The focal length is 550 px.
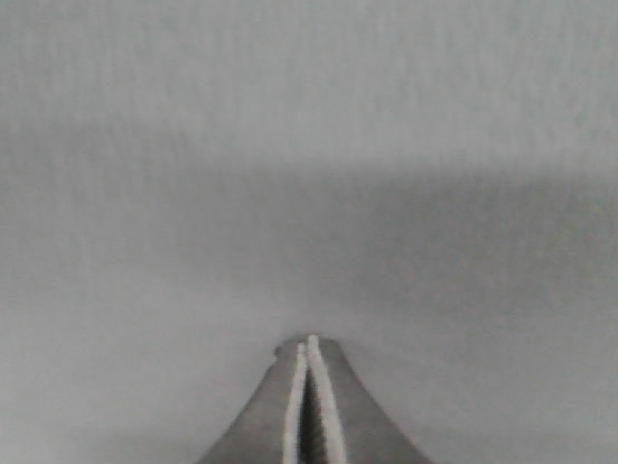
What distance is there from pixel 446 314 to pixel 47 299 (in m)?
0.09

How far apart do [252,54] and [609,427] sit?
11.5 centimetres

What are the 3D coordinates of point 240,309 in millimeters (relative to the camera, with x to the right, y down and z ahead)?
(-15, 17, 123)

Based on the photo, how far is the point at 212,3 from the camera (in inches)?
3.56

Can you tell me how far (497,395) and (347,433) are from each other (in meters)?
0.06

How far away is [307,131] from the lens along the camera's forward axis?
0.328ft

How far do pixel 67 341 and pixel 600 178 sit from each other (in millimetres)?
120

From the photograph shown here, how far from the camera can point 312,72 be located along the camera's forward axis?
9.4cm

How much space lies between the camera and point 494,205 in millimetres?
103

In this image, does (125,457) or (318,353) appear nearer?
(318,353)

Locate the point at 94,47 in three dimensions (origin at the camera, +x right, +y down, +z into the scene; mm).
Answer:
(-37, -32, 96)

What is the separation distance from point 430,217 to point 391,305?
0.074 feet

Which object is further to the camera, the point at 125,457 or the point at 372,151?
the point at 125,457

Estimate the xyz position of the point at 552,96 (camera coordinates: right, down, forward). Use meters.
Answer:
(0.041, -0.023, 0.092)

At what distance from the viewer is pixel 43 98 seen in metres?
0.10

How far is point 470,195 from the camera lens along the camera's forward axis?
0.10 metres

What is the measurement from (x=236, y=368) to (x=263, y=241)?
0.118 feet

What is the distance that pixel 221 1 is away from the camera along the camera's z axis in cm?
9.0

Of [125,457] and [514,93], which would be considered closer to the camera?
[514,93]

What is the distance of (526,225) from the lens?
4.11 inches

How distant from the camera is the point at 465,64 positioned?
91 millimetres
